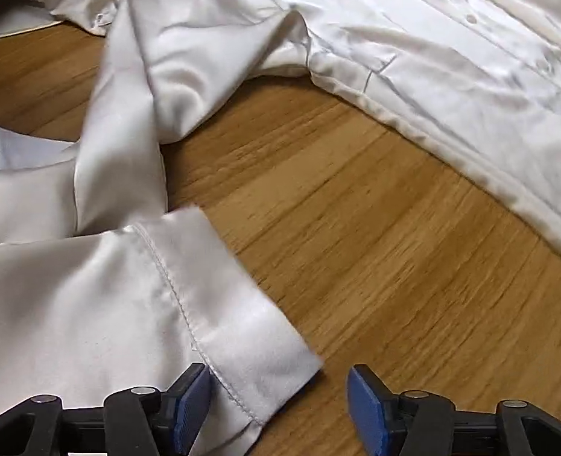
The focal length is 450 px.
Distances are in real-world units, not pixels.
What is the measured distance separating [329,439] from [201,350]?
54 mm

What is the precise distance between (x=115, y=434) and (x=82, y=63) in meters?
0.266

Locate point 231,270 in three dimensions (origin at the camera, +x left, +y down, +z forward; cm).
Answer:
(1.7, 1.5, 16.0)

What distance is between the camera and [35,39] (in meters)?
0.283

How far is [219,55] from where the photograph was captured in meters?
0.239

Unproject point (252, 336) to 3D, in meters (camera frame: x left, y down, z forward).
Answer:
(0.009, 0.036, 0.148)

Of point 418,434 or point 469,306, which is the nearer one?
point 418,434

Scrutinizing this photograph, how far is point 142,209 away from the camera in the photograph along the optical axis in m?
0.181

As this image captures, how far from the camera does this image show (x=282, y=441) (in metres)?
0.142

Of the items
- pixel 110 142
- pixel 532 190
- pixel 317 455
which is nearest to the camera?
pixel 317 455

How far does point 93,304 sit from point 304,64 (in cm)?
18.2

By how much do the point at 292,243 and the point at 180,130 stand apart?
0.083m

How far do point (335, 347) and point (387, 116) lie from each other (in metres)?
0.137

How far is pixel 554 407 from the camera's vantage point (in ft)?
0.504

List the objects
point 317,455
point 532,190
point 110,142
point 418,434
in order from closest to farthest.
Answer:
point 418,434 → point 317,455 → point 110,142 → point 532,190

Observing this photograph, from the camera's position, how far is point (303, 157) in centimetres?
22.3

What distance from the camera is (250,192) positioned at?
0.207m

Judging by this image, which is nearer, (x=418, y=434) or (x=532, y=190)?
(x=418, y=434)

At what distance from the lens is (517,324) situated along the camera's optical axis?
17.7 cm

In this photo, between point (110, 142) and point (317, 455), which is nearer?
point (317, 455)

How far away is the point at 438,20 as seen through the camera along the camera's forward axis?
321mm

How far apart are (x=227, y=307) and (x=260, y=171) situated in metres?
0.084

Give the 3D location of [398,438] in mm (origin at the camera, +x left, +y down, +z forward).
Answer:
(-24, 43, 83)
